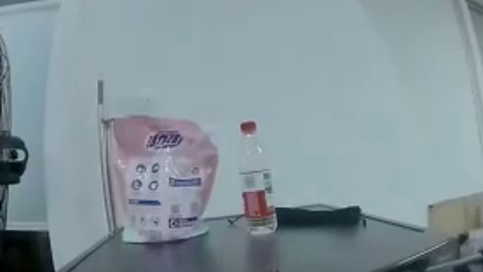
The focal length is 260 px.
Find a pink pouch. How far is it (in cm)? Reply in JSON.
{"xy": [163, 182], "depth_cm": 48.6}
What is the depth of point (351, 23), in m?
1.219
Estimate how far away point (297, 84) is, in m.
1.100
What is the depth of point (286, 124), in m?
1.072
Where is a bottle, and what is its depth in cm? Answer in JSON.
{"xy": [255, 178], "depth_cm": 49.9}
